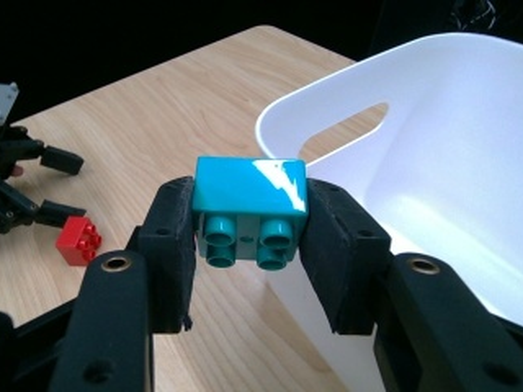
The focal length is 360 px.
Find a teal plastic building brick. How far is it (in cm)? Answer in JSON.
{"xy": [250, 190], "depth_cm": 9.9}
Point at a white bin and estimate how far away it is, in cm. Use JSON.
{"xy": [455, 172], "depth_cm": 27.5}
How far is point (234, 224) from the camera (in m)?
0.098
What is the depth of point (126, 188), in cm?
37.4
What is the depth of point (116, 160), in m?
0.408
